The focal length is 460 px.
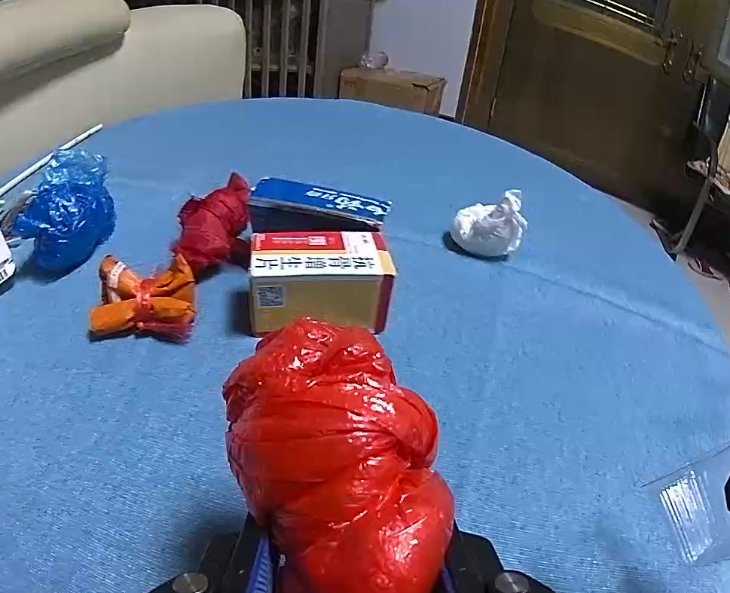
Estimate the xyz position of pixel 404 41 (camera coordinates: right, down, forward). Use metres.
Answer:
(0.233, -1.444, 2.316)

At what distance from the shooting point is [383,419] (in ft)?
0.299

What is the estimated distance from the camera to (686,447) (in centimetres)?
24.0

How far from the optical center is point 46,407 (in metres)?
0.210

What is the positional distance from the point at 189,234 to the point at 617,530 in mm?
322

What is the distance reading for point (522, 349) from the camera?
29.1 cm

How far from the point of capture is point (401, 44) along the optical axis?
7.645ft

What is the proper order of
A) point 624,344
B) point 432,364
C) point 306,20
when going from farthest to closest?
1. point 306,20
2. point 624,344
3. point 432,364

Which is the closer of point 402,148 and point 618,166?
point 402,148

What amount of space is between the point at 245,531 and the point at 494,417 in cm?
18.6

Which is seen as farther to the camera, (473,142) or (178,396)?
(473,142)

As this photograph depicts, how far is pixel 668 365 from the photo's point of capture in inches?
11.97

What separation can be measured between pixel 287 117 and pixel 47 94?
360 mm

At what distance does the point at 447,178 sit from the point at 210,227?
292 mm

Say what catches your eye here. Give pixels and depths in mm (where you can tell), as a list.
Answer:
- white crumpled wad [488,227]: 353 mm
- knotted red plastic bag [337,473]: 82 mm
- medicine box [319,281]: 254 mm
- blue carton [319,204]: 295 mm
- blue tablecloth [571,352]: 297 mm
- clear cup [697,505]

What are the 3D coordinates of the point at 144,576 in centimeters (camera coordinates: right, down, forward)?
(-9.3, 11.4, 15.1)

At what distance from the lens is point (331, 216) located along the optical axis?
293 mm

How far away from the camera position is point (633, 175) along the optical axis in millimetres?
2304
